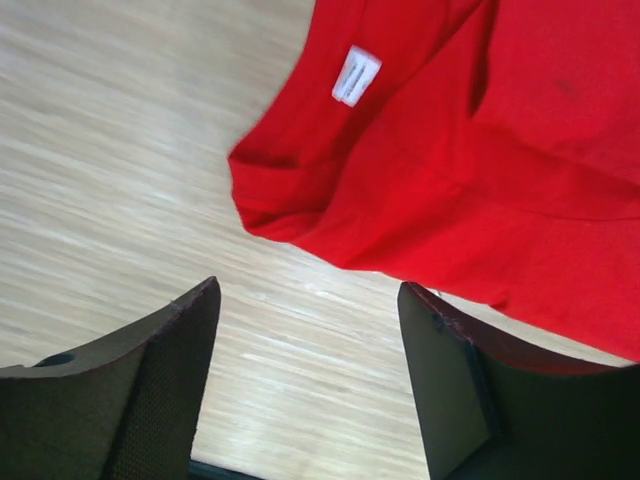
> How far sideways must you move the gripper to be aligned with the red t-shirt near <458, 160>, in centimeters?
Right 9 centimeters
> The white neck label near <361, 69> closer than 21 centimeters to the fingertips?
Yes
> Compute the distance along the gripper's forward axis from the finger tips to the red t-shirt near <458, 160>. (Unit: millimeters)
104 millimeters
